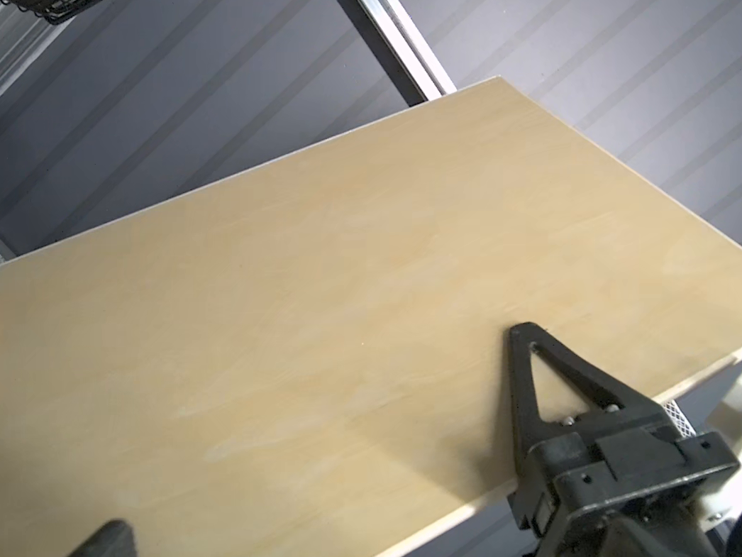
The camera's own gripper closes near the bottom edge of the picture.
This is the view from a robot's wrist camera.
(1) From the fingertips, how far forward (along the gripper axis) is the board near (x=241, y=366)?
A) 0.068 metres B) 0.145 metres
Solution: B
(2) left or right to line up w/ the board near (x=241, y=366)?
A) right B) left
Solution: B
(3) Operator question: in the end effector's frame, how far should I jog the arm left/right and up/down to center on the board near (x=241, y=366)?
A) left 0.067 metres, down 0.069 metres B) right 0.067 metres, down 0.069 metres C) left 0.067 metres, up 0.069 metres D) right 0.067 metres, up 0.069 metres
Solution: A
